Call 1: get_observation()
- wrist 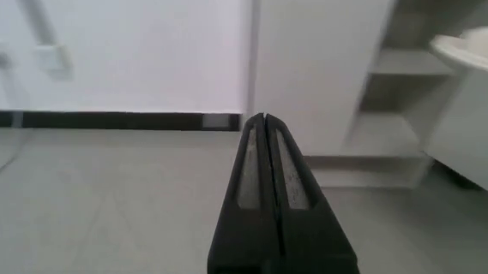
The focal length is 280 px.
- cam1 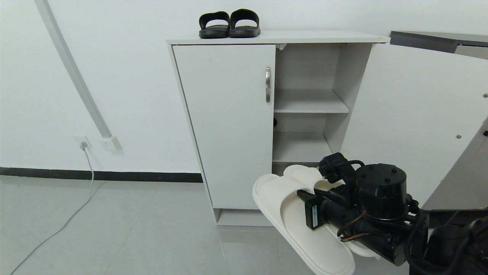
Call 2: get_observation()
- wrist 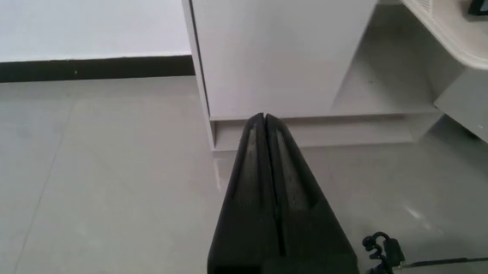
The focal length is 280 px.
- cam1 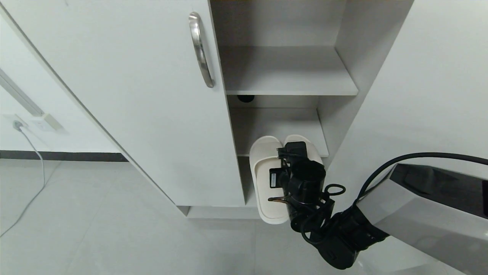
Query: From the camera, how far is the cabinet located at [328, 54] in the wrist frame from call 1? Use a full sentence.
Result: The distance from the camera to the cabinet located at [328, 54] in the wrist frame from call 1 is 58 centimeters.
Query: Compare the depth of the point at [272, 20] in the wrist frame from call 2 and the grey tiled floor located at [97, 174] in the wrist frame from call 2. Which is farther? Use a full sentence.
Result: Of the point at [272, 20] in the wrist frame from call 2 and the grey tiled floor located at [97, 174] in the wrist frame from call 2, the more remote from the camera is the grey tiled floor located at [97, 174] in the wrist frame from call 2.
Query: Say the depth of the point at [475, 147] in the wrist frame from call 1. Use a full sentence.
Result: Looking through the camera, the point at [475, 147] in the wrist frame from call 1 is about 67 centimeters away.
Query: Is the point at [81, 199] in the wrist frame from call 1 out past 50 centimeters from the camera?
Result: yep
